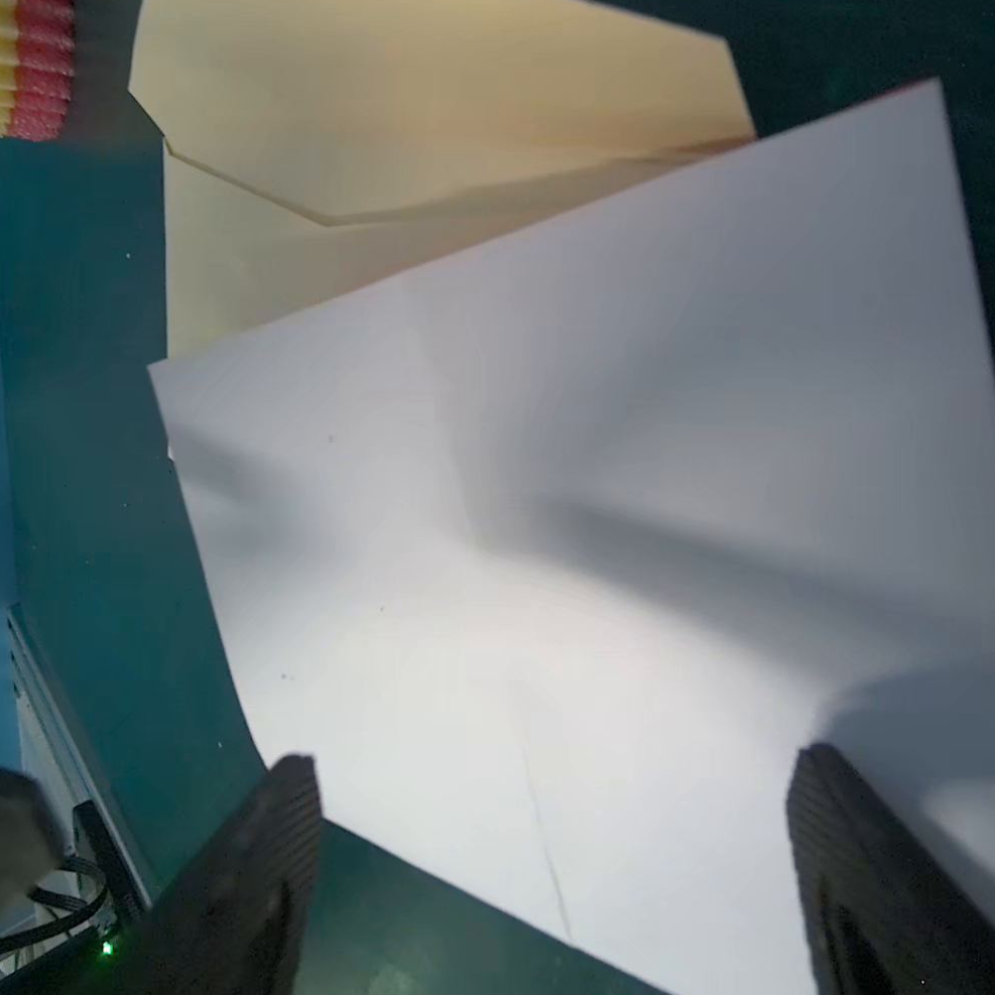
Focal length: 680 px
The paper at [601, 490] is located 1.7 inches from the end effector's fingertips.
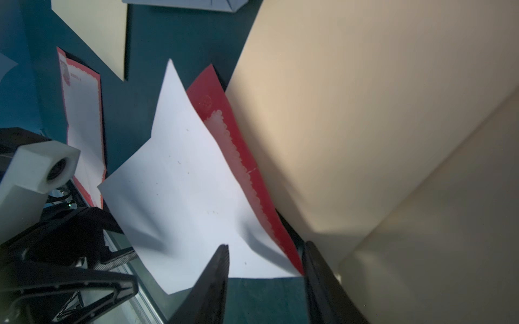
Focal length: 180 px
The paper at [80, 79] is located 12.7 inches from the end effector's fingertips.
